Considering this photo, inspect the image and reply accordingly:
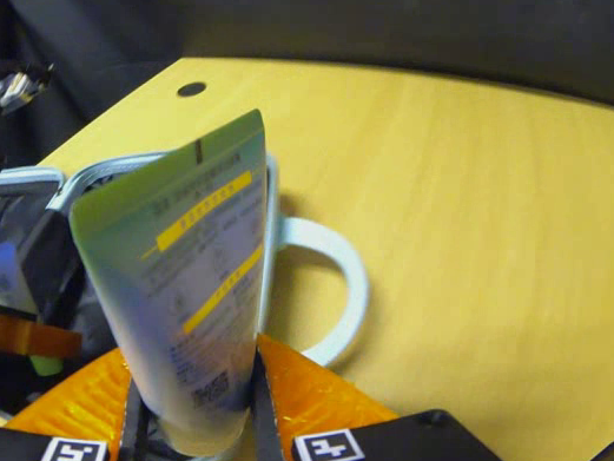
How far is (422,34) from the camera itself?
1.661 ft

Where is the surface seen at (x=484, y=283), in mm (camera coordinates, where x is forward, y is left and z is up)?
(314, -165, -58)

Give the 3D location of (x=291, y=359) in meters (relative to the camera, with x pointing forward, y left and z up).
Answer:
(0.133, 0.003, -0.054)

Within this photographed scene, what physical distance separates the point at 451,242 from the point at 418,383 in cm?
15.3

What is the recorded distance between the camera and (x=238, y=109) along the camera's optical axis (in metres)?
0.538

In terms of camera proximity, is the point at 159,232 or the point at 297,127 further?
the point at 297,127

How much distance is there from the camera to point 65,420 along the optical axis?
7.8 cm

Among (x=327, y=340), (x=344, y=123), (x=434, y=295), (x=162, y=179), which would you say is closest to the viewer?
(x=162, y=179)

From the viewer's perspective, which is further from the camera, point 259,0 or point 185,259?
point 259,0

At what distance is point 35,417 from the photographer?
2.95 inches

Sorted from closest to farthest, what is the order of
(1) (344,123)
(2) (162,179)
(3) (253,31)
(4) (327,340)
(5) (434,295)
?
(2) (162,179) < (4) (327,340) < (5) (434,295) < (1) (344,123) < (3) (253,31)

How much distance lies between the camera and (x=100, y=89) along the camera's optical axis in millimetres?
761

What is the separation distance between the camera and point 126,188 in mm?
59

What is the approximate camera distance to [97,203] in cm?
5.5

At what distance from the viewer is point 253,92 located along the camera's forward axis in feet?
1.868

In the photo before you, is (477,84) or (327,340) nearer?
(327,340)

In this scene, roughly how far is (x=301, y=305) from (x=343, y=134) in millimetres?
267

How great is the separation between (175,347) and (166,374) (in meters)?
0.011

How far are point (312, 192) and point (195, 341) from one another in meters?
0.336

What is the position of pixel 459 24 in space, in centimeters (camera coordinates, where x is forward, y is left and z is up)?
(47.1, -26.4, 33.4)

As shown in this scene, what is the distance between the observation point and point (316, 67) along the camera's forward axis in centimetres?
60.4

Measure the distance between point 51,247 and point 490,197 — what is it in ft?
1.471

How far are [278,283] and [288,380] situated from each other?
0.707 ft
